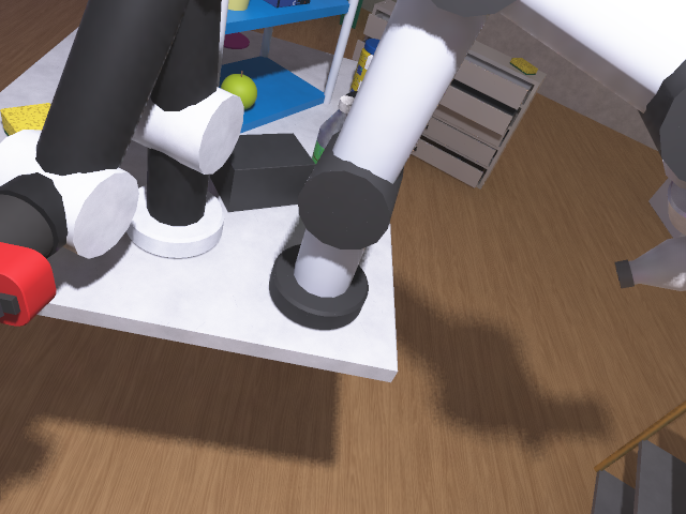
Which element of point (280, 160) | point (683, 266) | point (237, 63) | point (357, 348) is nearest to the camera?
point (683, 266)

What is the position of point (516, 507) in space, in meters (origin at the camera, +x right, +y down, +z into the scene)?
(0.498, 0.720, 1.475)

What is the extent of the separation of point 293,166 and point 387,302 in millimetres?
244

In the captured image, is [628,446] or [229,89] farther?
[628,446]

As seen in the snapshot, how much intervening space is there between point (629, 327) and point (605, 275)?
0.317 m

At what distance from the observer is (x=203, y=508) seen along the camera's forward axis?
1249 millimetres

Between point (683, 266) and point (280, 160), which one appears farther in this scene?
point (280, 160)

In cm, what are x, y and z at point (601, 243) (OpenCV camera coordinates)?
(134.3, -6.9, 265.7)

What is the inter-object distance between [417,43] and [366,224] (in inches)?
7.29

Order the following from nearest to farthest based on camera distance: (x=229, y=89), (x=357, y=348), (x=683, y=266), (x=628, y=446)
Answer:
(x=683, y=266) → (x=357, y=348) → (x=229, y=89) → (x=628, y=446)

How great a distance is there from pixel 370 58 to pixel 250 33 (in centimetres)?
35.5

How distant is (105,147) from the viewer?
48.8cm

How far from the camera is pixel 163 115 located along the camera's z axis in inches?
21.71

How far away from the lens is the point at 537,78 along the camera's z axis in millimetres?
2351

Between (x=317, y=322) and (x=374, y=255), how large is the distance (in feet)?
0.616

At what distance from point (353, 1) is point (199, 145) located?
1.856 ft

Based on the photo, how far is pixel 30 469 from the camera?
3.962 feet

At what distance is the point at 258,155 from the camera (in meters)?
0.753

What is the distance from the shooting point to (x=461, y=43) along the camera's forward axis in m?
0.430

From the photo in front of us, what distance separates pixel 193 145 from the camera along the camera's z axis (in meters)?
0.555

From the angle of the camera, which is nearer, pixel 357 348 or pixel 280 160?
pixel 357 348

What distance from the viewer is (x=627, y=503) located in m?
1.564

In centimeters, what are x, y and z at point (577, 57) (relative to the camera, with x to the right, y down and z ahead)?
(17.6, -15.0, 38.5)
